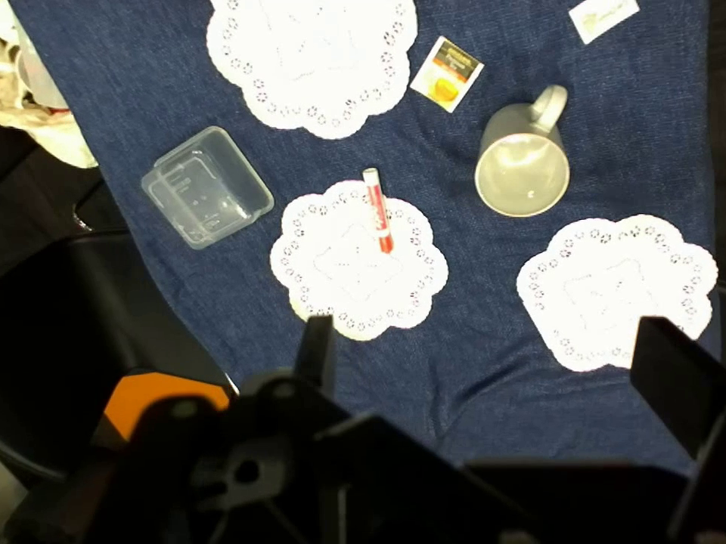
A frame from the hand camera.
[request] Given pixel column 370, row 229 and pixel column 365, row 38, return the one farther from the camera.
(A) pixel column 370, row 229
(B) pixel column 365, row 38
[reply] A
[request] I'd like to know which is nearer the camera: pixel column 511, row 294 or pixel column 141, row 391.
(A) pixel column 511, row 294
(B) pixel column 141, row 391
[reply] A
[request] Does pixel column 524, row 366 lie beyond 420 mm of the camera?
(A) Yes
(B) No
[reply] A
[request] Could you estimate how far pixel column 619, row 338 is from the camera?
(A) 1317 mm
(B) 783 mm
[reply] B
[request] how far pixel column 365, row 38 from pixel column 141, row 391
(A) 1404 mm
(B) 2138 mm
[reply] B
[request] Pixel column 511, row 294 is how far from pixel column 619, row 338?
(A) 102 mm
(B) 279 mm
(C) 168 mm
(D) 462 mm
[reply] C
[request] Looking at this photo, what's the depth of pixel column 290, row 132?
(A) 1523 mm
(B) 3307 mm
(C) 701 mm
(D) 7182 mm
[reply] C
